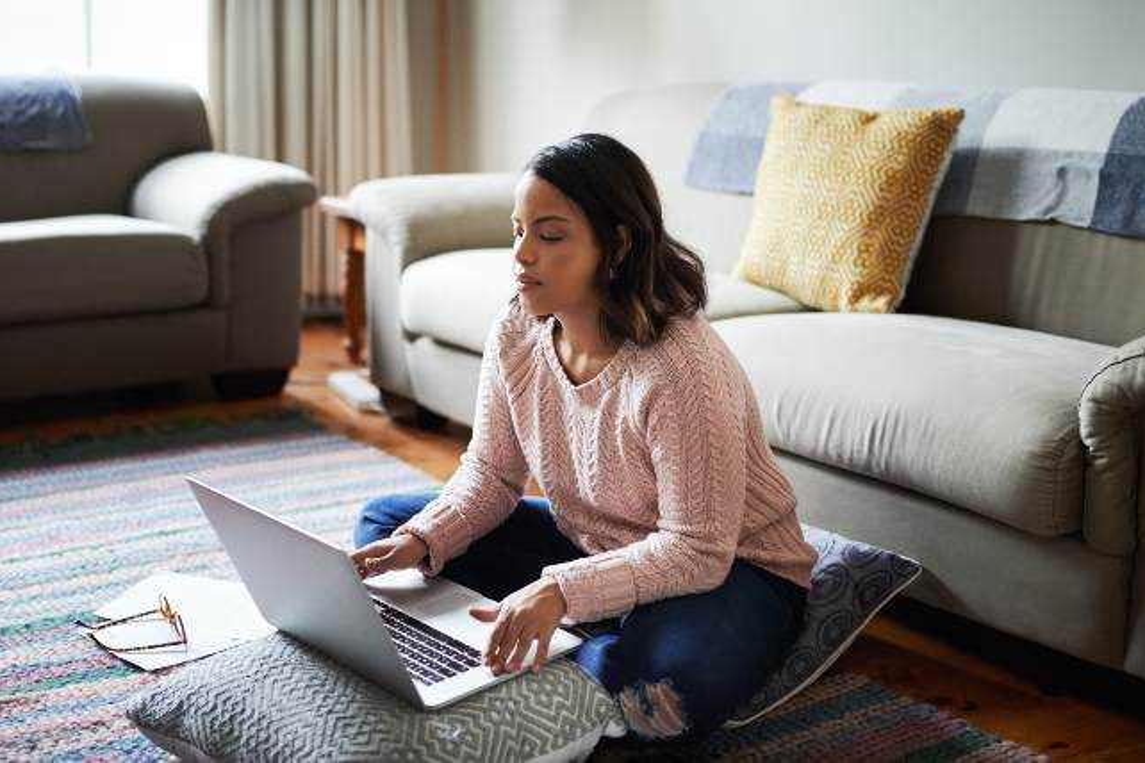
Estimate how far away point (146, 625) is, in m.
2.117
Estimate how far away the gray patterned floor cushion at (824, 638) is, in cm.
187.3
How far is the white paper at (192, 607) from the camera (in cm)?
214.5
